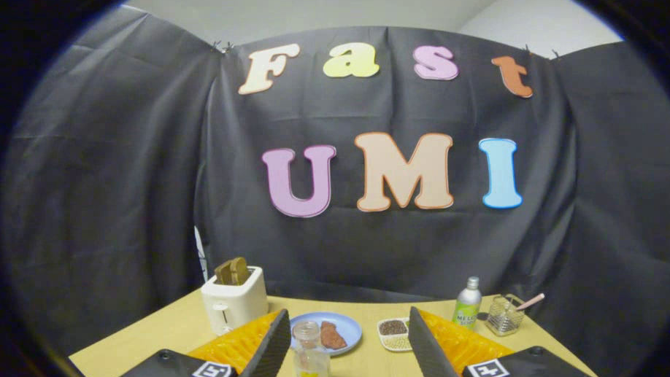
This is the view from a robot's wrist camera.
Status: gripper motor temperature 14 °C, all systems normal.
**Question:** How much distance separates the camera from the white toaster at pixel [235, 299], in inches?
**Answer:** 17.4

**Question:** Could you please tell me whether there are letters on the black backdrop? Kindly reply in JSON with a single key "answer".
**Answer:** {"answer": "yes"}

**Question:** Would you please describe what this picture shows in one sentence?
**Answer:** Two grippers with orange fingers face a wooden table holding a toaster with bread, a blue plate of food, a divided dish, a bottle and glass containers, in front of a black backdrop with colourful letters.

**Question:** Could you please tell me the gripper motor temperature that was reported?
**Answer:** 14 °C

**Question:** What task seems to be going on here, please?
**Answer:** A two-gripper setup seems to be about to handle food and seasonings on a table.

